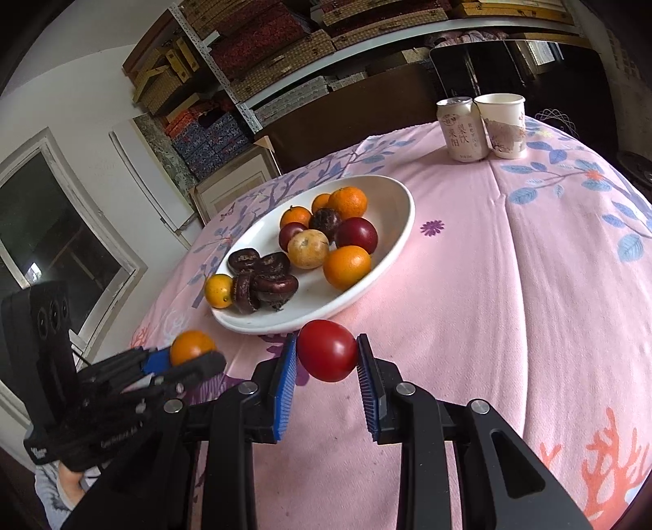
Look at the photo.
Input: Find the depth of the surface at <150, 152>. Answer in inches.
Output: Depth: 44 in.
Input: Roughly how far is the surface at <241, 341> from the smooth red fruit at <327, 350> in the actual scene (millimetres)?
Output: Somewhere around 176 mm.
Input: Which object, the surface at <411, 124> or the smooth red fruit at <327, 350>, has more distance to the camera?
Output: I'd go with the surface at <411, 124>.
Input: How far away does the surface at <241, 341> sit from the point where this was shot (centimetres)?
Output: Approximately 25 cm.
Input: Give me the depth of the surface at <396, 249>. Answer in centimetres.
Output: 19 cm, roughly.
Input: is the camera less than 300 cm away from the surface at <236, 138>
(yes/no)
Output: Yes
